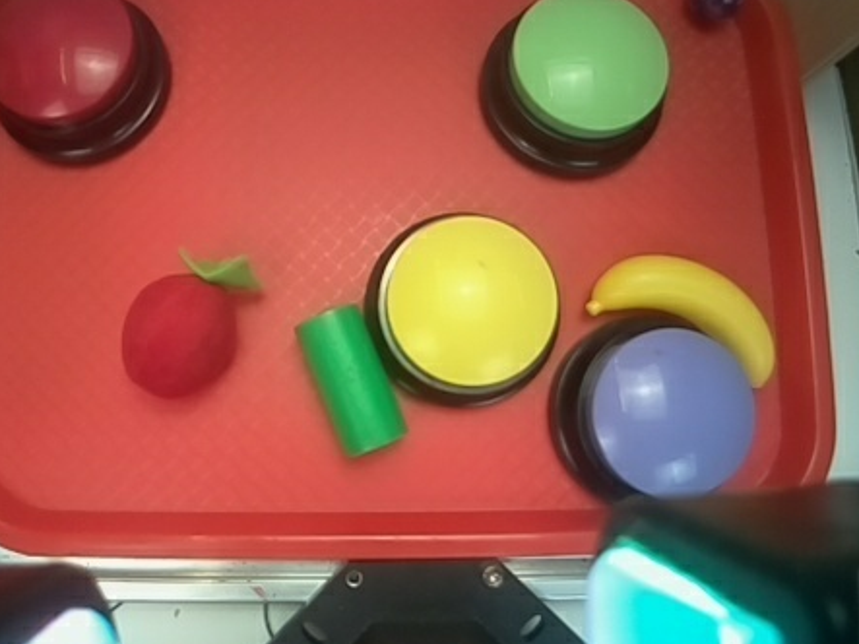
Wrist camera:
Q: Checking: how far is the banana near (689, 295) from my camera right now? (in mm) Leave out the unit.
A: 274
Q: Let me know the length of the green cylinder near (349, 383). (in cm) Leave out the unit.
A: 6.1
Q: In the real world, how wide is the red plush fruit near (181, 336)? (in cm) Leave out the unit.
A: 4.7
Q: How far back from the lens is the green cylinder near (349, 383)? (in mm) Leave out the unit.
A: 265
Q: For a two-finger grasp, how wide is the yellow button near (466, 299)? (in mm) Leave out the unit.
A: 73
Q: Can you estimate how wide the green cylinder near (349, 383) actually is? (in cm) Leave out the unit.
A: 2.9
